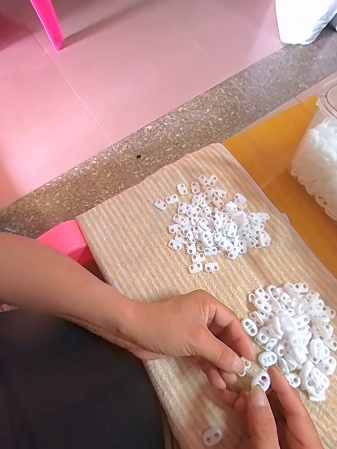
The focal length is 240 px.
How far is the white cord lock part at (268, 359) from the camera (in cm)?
28.9
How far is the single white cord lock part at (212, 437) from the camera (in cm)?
26.8
